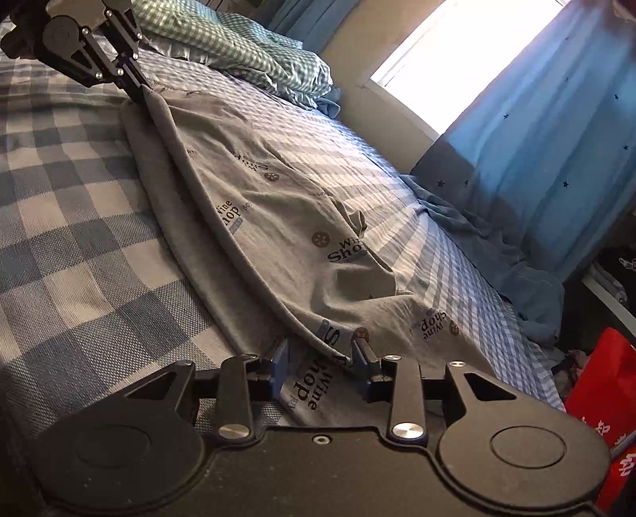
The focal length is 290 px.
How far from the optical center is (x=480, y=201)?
48.91 inches

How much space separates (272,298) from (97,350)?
0.103m

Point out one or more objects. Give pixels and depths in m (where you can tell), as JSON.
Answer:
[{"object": "blue curtain", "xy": [537, 139], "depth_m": 1.040}, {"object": "green checked pillow", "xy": [247, 48], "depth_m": 0.652}, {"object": "red bag", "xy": [600, 398]}]

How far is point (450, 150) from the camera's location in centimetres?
122.0

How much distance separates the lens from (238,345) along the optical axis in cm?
15.0

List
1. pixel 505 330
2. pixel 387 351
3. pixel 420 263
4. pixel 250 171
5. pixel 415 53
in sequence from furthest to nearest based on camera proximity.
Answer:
1. pixel 415 53
2. pixel 505 330
3. pixel 420 263
4. pixel 250 171
5. pixel 387 351

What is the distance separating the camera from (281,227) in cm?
24.9

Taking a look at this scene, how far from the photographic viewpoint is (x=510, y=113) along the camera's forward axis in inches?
41.62

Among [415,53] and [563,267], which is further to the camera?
[415,53]

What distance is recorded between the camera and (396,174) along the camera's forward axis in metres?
1.201

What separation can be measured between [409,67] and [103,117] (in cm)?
151.7

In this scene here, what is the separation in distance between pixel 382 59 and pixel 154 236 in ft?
5.047

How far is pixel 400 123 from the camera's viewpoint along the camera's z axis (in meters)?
1.278

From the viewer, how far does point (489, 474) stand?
4.0cm

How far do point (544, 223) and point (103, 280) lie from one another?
159.2cm

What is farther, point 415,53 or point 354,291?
point 415,53

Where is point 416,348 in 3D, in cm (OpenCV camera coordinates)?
(7.1, 5.6, 21.0)

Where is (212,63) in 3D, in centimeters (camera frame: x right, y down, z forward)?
(-29.9, -57.9, 62.5)
